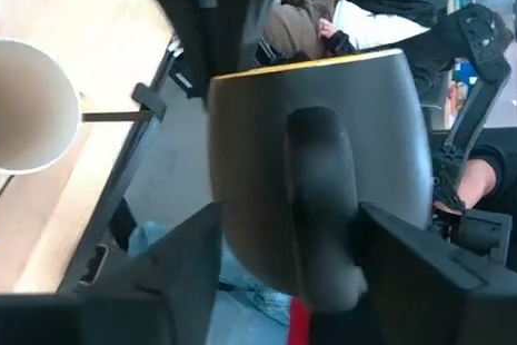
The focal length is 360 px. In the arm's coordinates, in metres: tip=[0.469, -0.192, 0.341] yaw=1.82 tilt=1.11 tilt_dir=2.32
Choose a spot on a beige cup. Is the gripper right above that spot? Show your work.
Beige cup: at (5, 105)
Where the gripper would land: (290, 221)
Offset right in the image ≈ 0.038 m, ignoring height (the point only appears left of the landing spot because of the viewpoint)
Offset up in the image ≈ 0.077 m
Image right, in the arm's axes = (cos(yaw), sin(yaw)) = (cos(1.82), sin(1.82)) = (-0.247, 0.969)
Image up, in the arm's axes = (-sin(yaw), cos(yaw)) = (-0.969, -0.247)
Move = offset right * image right + offset up * image up = 0.038 * (-0.247, 0.969) + 0.077 * (-0.969, -0.247) = (-0.084, 0.018) m
Goal = tip + move = (0.469, -0.192) + (-0.084, 0.018) = (0.385, -0.174) m
Length of the move = sqrt((-0.084)^2 + 0.018^2) = 0.086 m
Lined up (within 0.02 m)? 0.086 >= 0.02, so no
